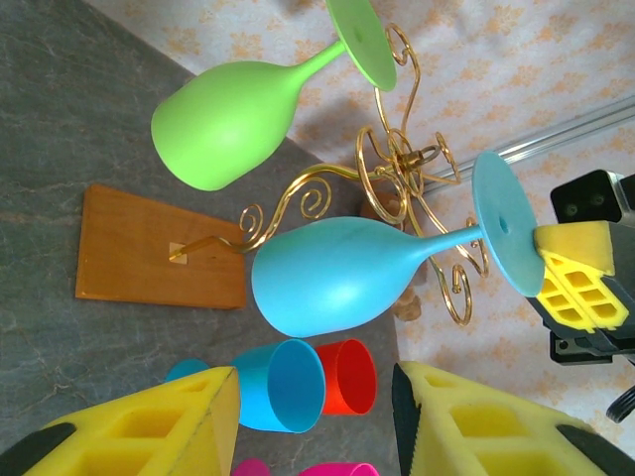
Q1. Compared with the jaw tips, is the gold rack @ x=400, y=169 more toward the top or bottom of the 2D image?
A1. Top.

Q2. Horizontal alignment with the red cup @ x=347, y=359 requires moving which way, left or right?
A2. Right.

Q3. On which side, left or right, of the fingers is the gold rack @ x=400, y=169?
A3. Right.

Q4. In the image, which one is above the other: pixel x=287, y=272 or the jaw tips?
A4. Pixel x=287, y=272.

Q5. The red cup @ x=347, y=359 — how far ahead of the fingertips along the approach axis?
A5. Approximately 290 mm.

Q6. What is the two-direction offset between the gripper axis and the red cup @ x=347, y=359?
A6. Right 36 mm / down 263 mm.

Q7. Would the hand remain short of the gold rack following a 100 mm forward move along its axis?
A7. Yep.

